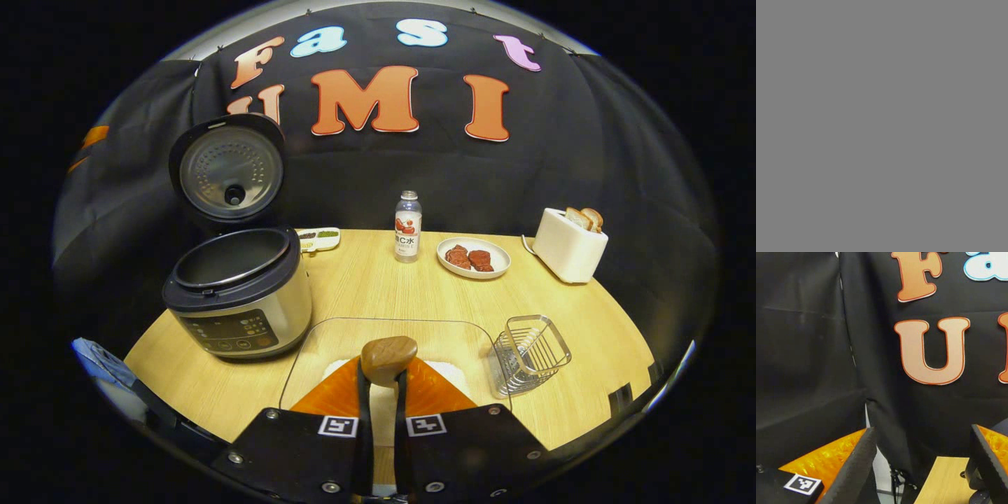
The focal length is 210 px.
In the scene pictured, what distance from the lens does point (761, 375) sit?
0.528 meters

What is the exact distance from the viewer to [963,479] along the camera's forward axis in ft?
2.141

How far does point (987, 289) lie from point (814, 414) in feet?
2.785

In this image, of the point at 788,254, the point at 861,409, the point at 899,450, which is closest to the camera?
the point at 788,254

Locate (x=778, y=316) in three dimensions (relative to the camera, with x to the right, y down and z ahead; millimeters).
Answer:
(-351, -206, 590)

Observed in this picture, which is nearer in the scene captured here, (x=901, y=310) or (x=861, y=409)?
(x=901, y=310)

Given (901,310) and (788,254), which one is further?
(901,310)

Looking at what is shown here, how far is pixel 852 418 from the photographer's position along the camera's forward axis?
0.911 meters

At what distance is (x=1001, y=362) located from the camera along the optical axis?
0.697 m

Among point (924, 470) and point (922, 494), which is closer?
point (922, 494)

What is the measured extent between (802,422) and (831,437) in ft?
0.542

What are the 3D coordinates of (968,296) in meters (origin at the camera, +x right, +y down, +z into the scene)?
(0.339, -0.361, 0.701)

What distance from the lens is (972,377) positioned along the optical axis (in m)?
0.768

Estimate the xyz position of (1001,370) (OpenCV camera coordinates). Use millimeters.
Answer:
(461, -17, 702)

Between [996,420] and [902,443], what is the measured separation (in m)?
0.534

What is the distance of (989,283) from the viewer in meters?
0.651

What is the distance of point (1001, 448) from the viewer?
109 millimetres

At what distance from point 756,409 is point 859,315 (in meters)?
0.676

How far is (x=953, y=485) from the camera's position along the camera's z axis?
0.629 metres

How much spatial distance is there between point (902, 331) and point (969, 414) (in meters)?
0.500

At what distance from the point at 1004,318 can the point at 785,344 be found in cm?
79.7

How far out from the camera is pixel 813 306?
29.74 inches

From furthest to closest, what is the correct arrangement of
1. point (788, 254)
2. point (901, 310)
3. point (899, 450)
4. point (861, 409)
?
point (899, 450), point (861, 409), point (901, 310), point (788, 254)
